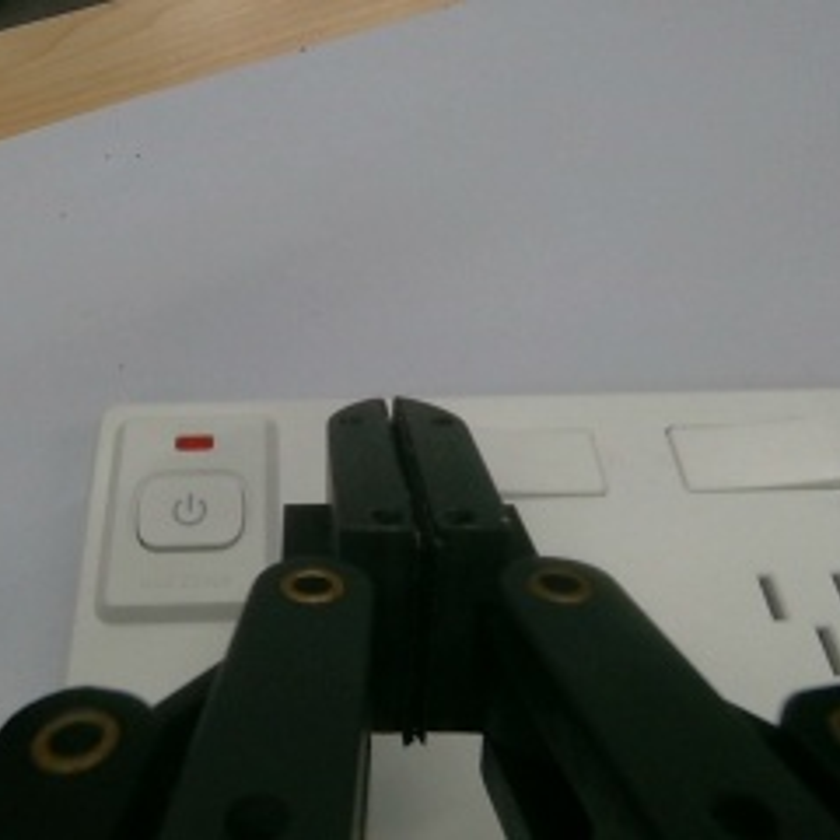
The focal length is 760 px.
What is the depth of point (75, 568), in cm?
15.2
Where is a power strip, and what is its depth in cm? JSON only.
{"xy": [820, 523], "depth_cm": 13.1}
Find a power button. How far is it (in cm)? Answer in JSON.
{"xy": [190, 502], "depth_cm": 12.9}
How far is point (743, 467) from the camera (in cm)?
13.7
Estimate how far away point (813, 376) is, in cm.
18.0
